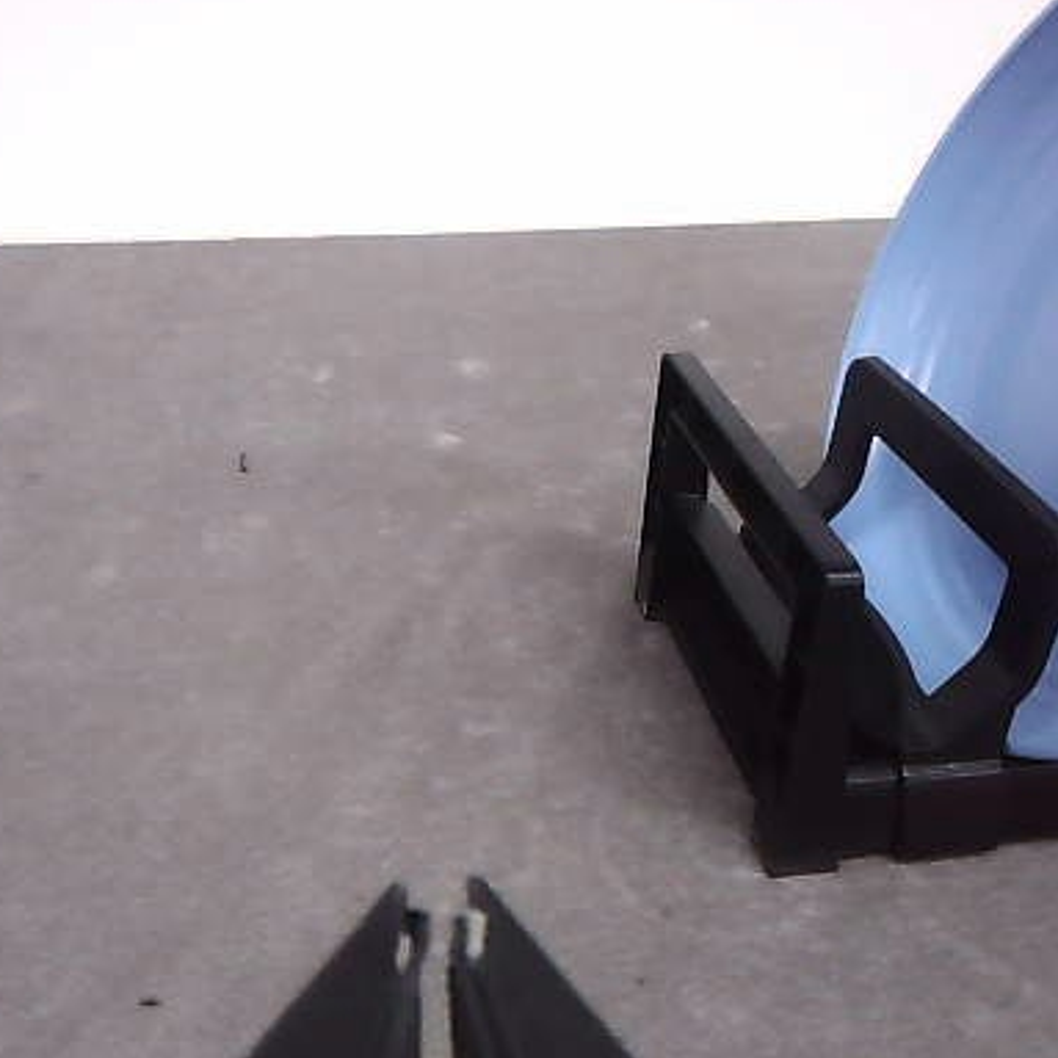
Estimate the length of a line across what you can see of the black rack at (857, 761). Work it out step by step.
True size ≈ 10.5 cm
Edge pixels: (933, 404), (981, 849)
Apparent size = √((981 - 933)² + (849 - 404)²) = 448 px
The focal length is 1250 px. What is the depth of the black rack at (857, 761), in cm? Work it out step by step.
Distance from the camera = focal length · true size / apparent size = 1250 · 10.5 / 448 = 29.3 cm
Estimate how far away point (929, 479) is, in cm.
30.4
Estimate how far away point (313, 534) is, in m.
0.417
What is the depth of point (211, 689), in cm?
34.6
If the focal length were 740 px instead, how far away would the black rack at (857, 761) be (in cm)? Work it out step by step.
Distance from the camera = focal length · true size / apparent size = 740 · 10.5 / 448 = 17.3 cm
